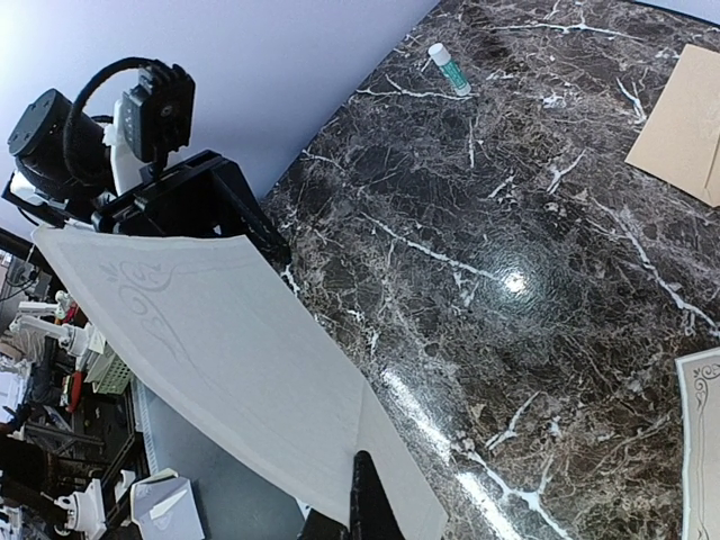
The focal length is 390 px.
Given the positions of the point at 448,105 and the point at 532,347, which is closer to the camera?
the point at 532,347

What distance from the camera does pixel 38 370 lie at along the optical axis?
7.964 feet

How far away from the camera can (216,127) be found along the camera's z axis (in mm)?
669

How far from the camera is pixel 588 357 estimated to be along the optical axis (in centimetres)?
29.3

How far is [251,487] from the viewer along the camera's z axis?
478 mm

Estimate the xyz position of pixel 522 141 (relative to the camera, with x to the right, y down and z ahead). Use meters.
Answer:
(0.211, -0.158, 0.422)

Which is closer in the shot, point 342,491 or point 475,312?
point 342,491

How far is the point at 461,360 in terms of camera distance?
373 mm

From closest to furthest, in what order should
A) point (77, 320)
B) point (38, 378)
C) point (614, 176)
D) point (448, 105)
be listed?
point (614, 176)
point (448, 105)
point (77, 320)
point (38, 378)

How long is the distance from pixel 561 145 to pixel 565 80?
112 millimetres

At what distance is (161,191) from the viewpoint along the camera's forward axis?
0.704 feet

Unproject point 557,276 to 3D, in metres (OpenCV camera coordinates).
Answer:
(0.203, 0.005, 0.340)

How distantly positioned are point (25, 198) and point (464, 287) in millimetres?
580

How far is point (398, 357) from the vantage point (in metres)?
0.42

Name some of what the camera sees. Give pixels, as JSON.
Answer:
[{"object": "green band", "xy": [450, 68]}]

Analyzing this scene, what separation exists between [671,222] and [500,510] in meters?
0.31

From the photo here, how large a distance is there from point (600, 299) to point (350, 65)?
0.65 m

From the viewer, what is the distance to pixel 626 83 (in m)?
0.35
